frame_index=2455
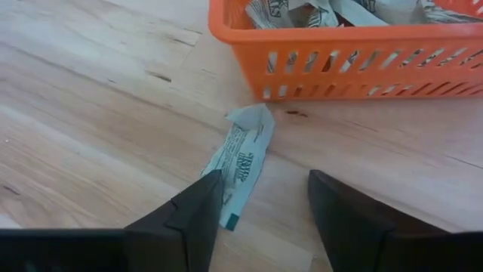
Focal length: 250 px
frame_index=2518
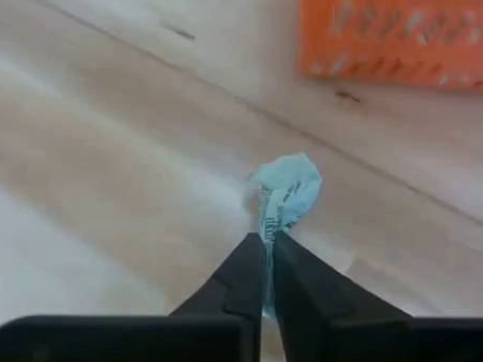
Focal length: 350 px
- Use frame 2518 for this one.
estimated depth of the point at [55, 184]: 126 mm
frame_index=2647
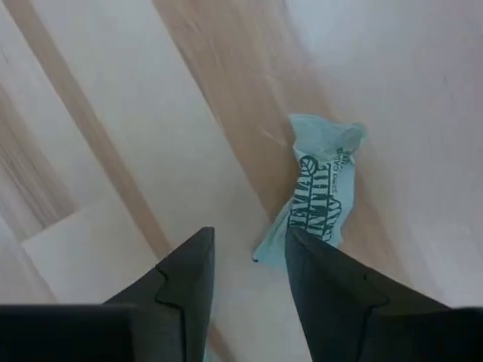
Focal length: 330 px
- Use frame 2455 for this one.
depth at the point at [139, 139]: 123 mm
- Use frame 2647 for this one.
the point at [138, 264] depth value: 123 mm
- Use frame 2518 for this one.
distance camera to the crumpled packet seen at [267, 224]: 116 mm
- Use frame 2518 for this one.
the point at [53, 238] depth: 119 mm
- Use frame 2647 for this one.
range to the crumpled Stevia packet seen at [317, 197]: 116 mm
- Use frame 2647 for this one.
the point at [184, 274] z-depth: 71 mm
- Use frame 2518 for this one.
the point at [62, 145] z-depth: 131 mm
